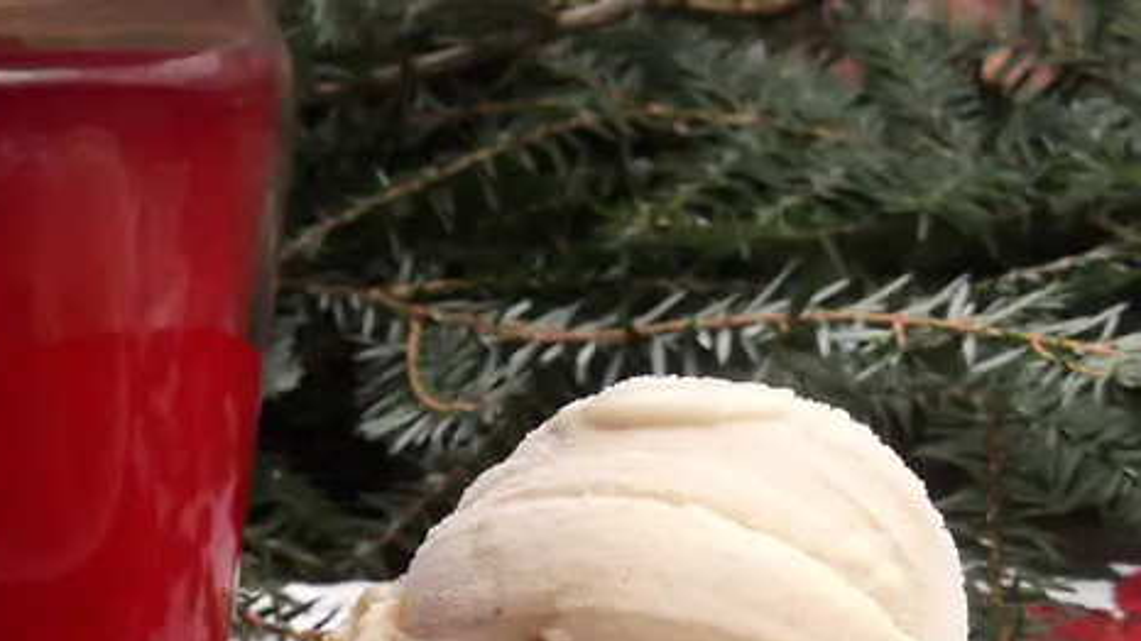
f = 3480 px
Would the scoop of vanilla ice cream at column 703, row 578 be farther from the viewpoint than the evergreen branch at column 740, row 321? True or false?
False
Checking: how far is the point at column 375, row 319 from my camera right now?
51.6 cm.
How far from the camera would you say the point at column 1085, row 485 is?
I'd estimate 48.1 cm.
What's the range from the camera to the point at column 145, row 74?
Roughly 38.6 cm from the viewpoint.
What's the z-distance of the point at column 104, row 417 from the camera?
Roughly 39.8 cm.
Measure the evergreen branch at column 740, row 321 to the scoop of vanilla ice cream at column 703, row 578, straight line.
Around 12.5 cm.
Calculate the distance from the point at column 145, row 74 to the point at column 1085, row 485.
Roughly 16.0 cm in a straight line.
